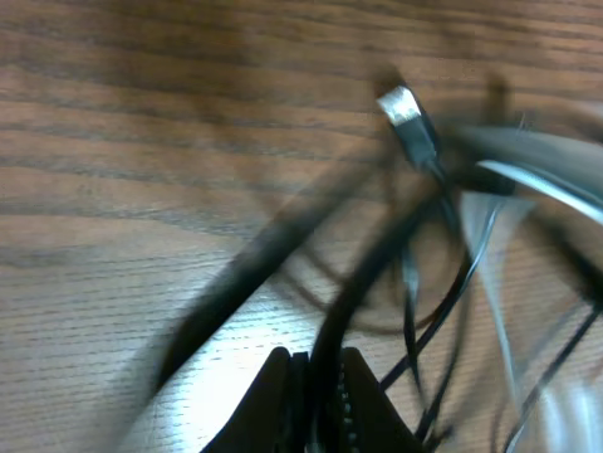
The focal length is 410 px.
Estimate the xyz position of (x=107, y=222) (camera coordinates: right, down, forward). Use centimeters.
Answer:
(-7.3, -0.2, 15.5)

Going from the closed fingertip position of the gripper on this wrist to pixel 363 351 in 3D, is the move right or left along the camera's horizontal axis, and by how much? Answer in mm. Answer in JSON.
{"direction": "right", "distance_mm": 27}

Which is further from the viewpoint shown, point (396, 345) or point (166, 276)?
point (396, 345)

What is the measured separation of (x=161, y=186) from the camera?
0.515 ft

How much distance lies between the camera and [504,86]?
181 mm

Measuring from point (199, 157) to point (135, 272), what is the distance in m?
0.051

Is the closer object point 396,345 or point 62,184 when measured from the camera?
point 62,184

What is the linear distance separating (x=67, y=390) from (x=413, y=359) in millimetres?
155

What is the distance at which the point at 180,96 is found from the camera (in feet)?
0.496

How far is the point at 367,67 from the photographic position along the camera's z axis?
0.541 ft

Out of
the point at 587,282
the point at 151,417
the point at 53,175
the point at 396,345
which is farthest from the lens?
the point at 587,282

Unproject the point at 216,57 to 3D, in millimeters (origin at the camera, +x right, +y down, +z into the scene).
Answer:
(-31, -62, 151)

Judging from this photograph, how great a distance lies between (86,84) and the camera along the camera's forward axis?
144 mm

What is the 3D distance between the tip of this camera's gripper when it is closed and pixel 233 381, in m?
0.100

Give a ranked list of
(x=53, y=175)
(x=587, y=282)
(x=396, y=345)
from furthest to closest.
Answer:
1. (x=587, y=282)
2. (x=396, y=345)
3. (x=53, y=175)

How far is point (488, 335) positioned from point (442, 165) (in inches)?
3.78

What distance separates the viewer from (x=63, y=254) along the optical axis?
0.506 feet

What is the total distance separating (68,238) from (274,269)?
7.9cm

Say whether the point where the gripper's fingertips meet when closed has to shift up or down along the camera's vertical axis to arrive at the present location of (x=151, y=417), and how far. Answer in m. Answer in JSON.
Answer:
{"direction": "down", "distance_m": 0.048}

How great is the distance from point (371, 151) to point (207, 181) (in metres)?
0.069

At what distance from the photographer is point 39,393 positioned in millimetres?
164

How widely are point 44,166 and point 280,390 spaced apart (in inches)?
4.95

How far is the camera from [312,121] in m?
0.164

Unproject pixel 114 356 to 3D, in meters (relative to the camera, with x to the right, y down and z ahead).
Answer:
(-0.076, 0.053, 0.168)

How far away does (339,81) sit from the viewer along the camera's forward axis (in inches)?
6.43

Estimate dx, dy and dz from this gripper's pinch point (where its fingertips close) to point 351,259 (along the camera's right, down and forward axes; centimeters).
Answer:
(2.0, -1.9, 8.7)
